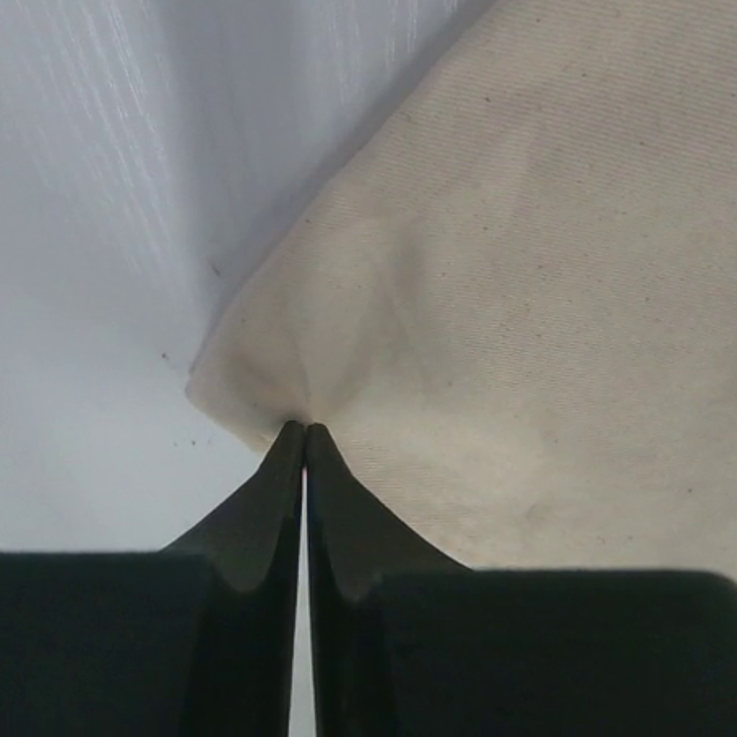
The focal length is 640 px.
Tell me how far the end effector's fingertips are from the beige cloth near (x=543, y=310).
6.0 cm
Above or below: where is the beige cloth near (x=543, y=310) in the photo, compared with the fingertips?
above
